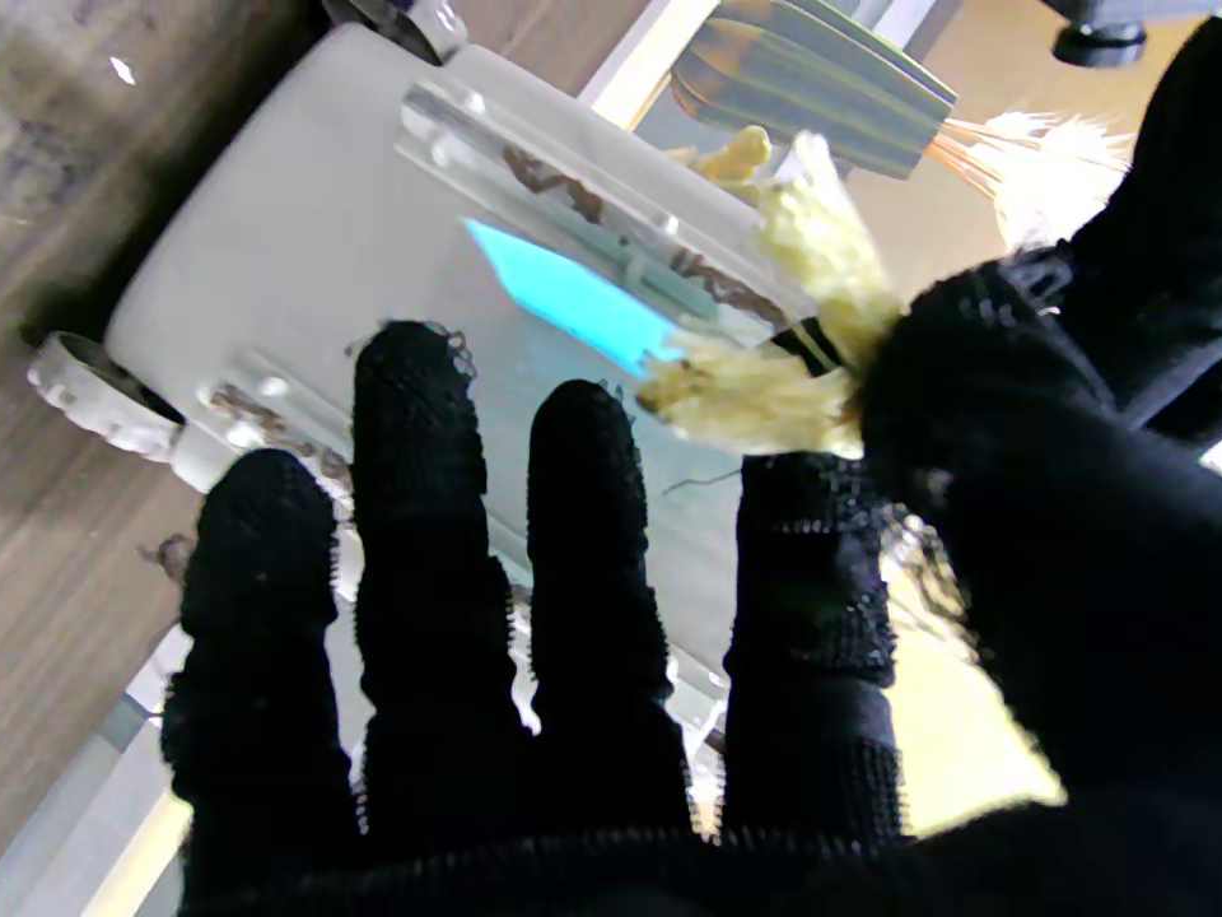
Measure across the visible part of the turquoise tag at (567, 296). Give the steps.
True size ≈ 2.1 cm
Opposite edges: (551, 323), (585, 268)
Size in pixels = sqrt((585 - 551)^2 + (323 - 268)^2) = 65 px
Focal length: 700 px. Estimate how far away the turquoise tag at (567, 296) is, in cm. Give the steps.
Depth = focal length * true size / size in pixels = 700 * 2.1 / 65 = 22.6 cm
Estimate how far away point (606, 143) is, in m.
0.221
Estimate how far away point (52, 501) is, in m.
0.299
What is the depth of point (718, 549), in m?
0.219
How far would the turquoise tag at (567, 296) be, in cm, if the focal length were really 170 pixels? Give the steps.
Depth = focal length * true size / size in pixels = 170 * 2.1 / 65 = 5.5 cm
